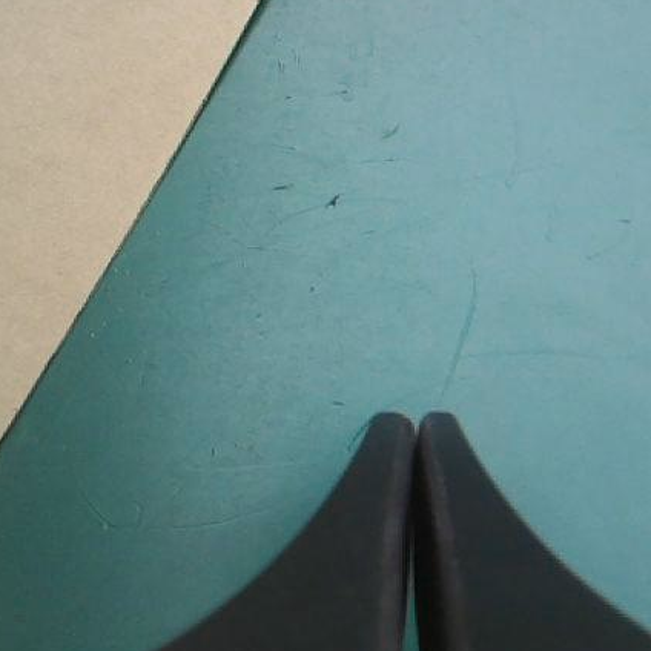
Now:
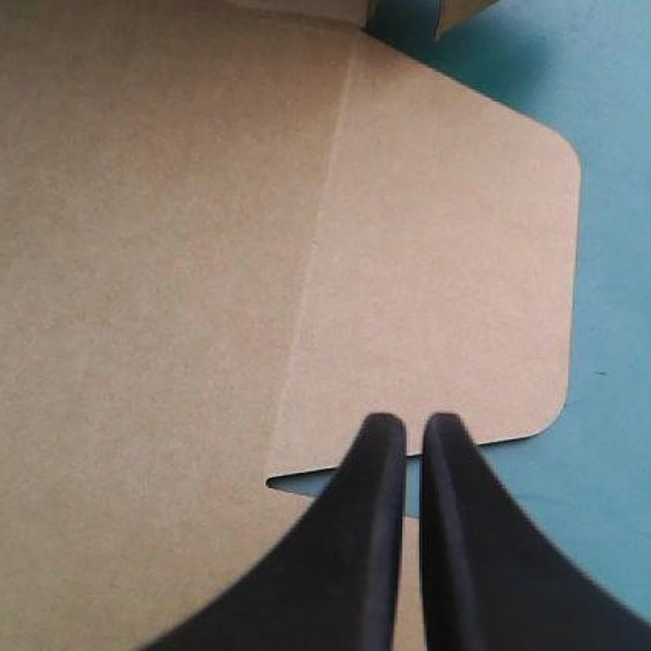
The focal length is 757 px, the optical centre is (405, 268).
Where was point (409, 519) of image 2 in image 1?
moved
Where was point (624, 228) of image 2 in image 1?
[648, 64]
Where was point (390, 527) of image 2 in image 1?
on the gripper
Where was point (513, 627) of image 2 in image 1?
on the gripper
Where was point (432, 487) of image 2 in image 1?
on the gripper
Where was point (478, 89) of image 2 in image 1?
out of view
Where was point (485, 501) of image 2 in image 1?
on the gripper
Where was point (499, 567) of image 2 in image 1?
on the gripper
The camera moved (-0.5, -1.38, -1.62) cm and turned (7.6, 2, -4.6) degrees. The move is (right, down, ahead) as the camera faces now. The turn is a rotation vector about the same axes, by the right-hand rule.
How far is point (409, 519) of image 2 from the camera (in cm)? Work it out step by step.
Match in image 1: it moved, so can't triangulate
Depth ≈ 11.5 cm
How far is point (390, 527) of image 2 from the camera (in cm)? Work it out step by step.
Match in image 1: it moves with the camera, so can't triangulate
Depth ≈ 8.6 cm
